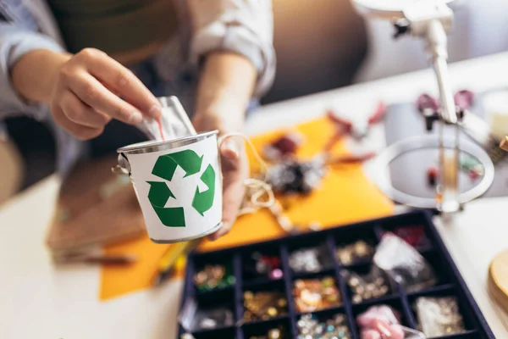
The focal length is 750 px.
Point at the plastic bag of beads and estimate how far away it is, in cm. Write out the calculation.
Location: (404, 263)
Opposite edges: (379, 243), (429, 286)
Apparent size = √((429 − 379)² + (286 − 243)²) = 66 px
Actual size ≈ 6.9 cm
Distance from the camera = focal length × actual size / apparent size = 750 × 6.9 / 66 = 78.4 cm
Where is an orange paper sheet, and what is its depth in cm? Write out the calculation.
Location: (260, 225)
Opposite edges: (102, 280), (361, 174)
Apparent size = √((361 − 102)² + (280 − 174)²) = 280 px
Actual size ≈ 34.3 cm
Distance from the camera = focal length × actual size / apparent size = 750 × 34.3 / 280 = 91.9 cm
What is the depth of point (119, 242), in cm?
95.2
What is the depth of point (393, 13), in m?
0.811
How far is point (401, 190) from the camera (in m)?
0.909
